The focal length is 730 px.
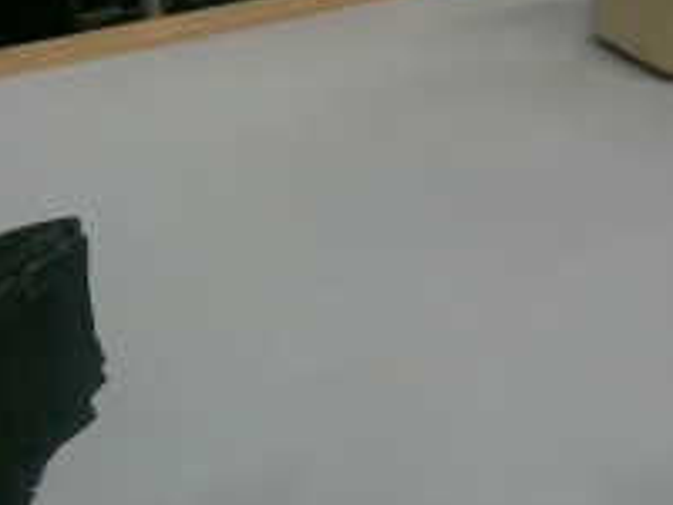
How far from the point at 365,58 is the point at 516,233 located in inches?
6.41

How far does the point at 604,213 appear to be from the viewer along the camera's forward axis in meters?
0.268

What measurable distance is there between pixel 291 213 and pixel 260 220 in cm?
1.2

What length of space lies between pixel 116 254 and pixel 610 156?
200mm

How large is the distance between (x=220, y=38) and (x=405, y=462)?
29.6 centimetres

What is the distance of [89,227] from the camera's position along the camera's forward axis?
280 mm

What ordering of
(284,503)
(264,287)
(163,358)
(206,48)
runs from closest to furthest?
(284,503), (163,358), (264,287), (206,48)

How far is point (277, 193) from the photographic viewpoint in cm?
29.0

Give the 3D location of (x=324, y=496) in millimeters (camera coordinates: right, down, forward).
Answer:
(-3, 61, 185)

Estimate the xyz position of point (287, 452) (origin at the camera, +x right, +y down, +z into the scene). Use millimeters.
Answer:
(-13, 53, 196)

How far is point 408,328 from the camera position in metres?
0.228

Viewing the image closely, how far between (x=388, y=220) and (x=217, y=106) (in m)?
0.124

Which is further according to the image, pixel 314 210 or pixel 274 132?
pixel 274 132

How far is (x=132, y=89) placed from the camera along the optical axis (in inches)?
14.48

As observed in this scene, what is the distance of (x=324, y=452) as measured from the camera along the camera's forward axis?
7.69 inches

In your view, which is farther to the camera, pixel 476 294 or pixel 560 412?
pixel 476 294

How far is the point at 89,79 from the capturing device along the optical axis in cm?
38.0

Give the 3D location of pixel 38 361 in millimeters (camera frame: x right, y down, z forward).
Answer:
(-31, 11, 80)

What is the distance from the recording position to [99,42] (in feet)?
1.480

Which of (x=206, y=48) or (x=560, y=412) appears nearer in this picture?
(x=560, y=412)

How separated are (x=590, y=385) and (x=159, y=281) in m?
0.144

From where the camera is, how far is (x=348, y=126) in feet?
1.079

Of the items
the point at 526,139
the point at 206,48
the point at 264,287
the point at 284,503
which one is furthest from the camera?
the point at 206,48
